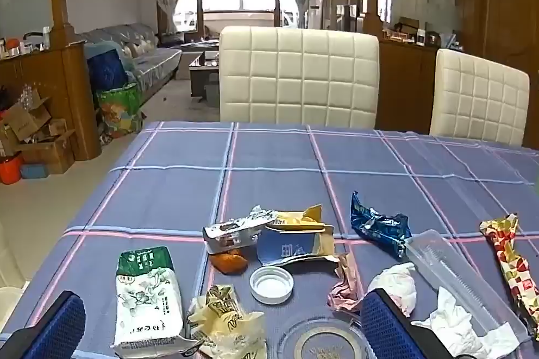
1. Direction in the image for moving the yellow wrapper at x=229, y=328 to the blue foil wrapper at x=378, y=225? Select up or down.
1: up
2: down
1
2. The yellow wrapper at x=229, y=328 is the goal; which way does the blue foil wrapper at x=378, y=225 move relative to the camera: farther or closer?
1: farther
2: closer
2
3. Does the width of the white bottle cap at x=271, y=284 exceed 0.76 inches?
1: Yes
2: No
1
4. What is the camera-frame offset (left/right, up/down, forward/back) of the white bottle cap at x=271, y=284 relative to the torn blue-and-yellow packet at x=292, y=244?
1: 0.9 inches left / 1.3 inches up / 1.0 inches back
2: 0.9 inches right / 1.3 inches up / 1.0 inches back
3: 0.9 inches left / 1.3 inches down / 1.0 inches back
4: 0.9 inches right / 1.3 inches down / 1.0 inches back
3
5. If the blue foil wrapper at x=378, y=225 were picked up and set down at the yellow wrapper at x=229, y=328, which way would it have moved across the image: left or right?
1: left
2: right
1
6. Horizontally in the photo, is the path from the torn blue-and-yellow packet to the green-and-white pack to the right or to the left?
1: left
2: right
1
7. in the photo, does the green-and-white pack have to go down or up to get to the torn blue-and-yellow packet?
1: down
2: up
2
